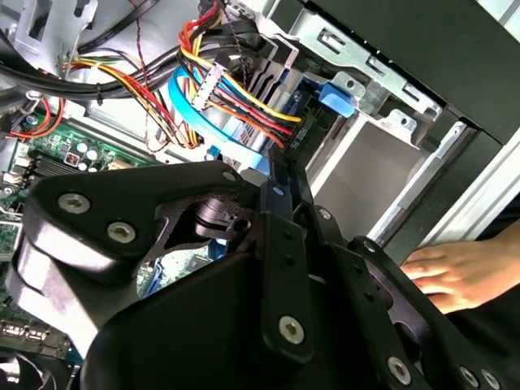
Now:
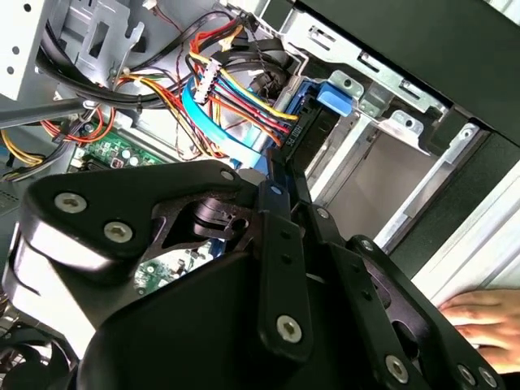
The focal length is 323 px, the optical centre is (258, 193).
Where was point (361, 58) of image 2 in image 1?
[369, 62]
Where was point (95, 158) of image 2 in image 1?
[43, 153]
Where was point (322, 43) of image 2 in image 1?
[331, 46]
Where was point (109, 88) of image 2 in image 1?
[59, 76]
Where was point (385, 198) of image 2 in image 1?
[364, 182]
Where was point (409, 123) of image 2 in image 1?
[404, 121]
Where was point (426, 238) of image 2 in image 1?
[417, 226]
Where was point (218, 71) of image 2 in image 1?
[222, 75]
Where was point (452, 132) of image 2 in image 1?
[444, 130]
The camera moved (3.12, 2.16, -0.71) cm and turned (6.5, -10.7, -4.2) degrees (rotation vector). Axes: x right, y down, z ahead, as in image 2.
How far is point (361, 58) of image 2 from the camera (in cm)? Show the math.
Match in image 1: (369, 62)
Lens distortion: small
Corrected for the turn = (369, 62) rotated by (-6.5, 10.7, 4.2) degrees = (445, 105)
Parallax in x = 445 − 361 = 84 px
Pixels from centre = 445 − 258 = 187 px
Depth = (focal length × move right − pixels from centre × move ahead) / parallax = (323 × 3.12 − 187 × (-0.71)) / 84 = (1007.76 − (-132.77)) / 84 = 1140.53 / 84 = 13.6 cm
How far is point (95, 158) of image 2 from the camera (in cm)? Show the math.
Match in image 1: (43, 153)
Lens distortion: small
Corrected for the turn = (43, 153) rotated by (-6.5, 10.7, 4.2) degrees = (124, 180)
Parallax in x = 124 − 95 = 29 px
Pixels from centre = 124 − 258 = -134 px
Depth = (focal length × move right − pixels from centre × move ahead) / parallax = (323 × 3.12 − (-134) × (-0.71)) / 29 = (1007.76 − 95.14) / 29 = 912.62 / 29 = 31.5 cm
